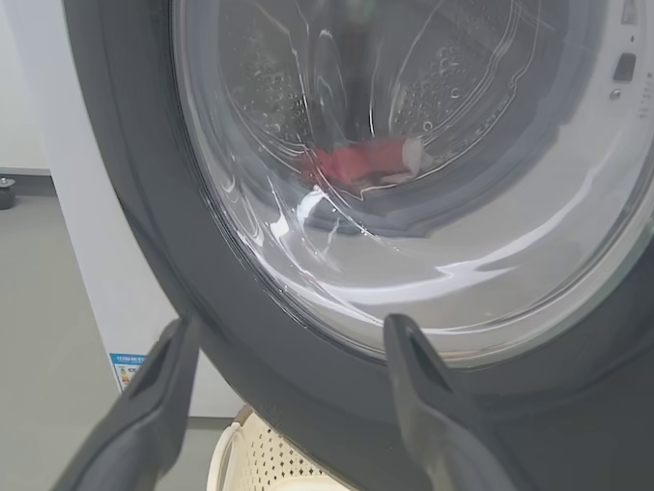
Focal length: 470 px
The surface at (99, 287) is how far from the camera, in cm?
Close to 45 cm.
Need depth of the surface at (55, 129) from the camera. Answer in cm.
Looks like 37 cm.
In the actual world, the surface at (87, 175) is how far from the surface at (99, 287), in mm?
About 122 mm.
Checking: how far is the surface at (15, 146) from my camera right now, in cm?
Maybe 101 cm.
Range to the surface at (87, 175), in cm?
38 cm, roughly.
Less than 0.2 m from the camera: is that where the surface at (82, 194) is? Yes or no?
No.
